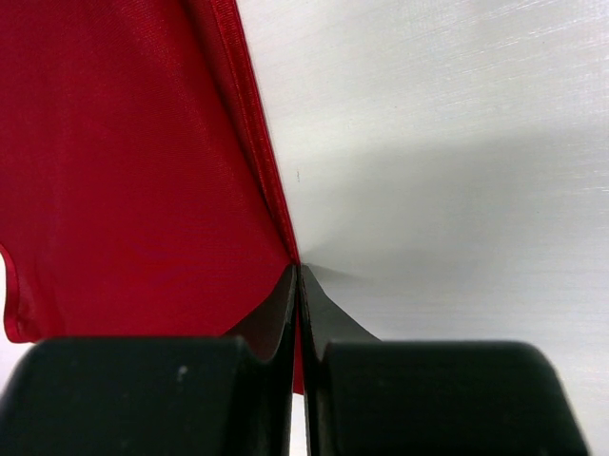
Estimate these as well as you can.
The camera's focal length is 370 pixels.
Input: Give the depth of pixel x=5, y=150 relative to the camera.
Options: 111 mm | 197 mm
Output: 197 mm
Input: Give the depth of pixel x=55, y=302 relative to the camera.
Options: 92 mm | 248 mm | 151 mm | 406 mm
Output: 248 mm
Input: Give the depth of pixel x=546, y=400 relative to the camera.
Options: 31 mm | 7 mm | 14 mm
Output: 31 mm
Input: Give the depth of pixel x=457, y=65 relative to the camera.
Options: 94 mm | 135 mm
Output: 94 mm
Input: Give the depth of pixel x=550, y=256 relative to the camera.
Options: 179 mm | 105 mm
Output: 105 mm
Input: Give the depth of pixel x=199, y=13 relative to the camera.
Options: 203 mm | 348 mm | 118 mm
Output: 118 mm
